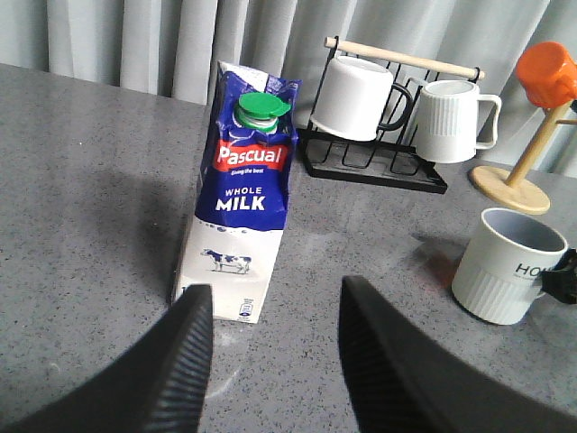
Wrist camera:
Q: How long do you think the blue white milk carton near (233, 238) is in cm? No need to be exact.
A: 20 cm
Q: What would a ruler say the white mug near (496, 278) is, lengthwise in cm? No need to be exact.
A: 12 cm
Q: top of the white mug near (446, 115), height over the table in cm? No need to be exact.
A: 16 cm
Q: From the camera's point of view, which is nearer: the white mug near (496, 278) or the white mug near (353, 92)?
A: the white mug near (496, 278)
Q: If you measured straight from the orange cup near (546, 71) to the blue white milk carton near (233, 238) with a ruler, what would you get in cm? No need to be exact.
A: 56 cm
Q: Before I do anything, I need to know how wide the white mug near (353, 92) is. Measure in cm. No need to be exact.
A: 13 cm
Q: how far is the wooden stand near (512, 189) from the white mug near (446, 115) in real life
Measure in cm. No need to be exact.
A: 25 cm
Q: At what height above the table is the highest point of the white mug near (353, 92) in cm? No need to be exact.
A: 16 cm
